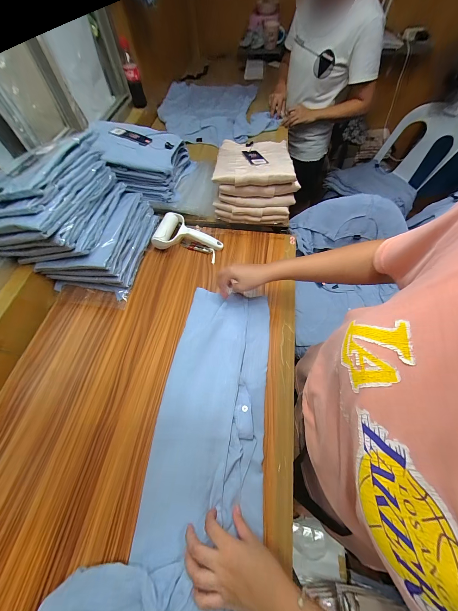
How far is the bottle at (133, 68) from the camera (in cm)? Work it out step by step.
Edge pixels: (121, 35), (141, 108)
True span ≈ 29.1 cm
Span in pixels = √((141 − 121)² + (108 − 35)²) = 76 px
Focal length ≈ 220 px
Distance from the camera = focal length × true span / span in pixels = 220 × 29.1 / 76 = 84.2 cm
